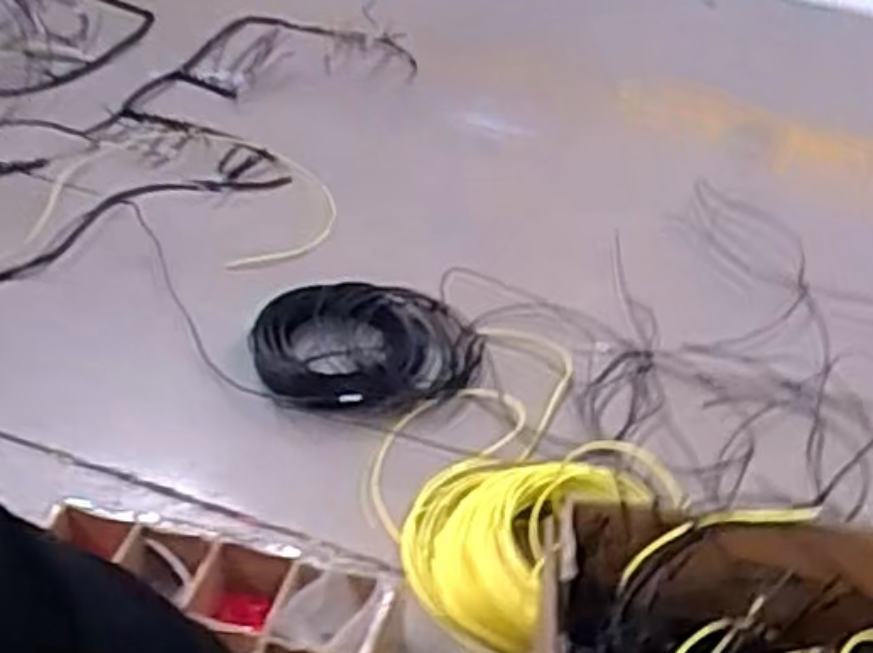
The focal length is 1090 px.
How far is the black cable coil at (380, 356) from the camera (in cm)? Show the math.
Opposite edges: (249, 347), (485, 349)
Real size ≈ 27.9 cm
Size in pixels = sqrt((485 - 249)^2 + (349 - 347)^2) = 236 px
Depth = focal length * real size / size in pixels = 1090 * 27.9 / 236 = 128.9 cm
